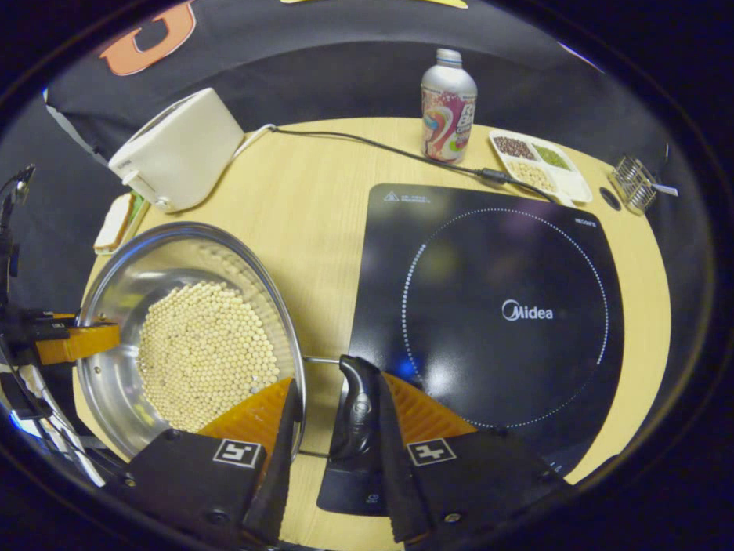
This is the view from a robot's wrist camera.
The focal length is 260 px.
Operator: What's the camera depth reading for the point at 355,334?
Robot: Approx. 18.3 cm
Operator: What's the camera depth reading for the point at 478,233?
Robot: Approx. 20.5 cm
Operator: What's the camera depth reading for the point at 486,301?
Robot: Approx. 18.1 cm
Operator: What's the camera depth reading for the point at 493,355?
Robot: Approx. 16.3 cm
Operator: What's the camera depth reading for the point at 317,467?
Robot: Approx. 16.4 cm
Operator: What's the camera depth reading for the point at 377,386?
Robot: Approx. 13.0 cm
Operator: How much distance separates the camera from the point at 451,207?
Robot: Approx. 22.0 cm
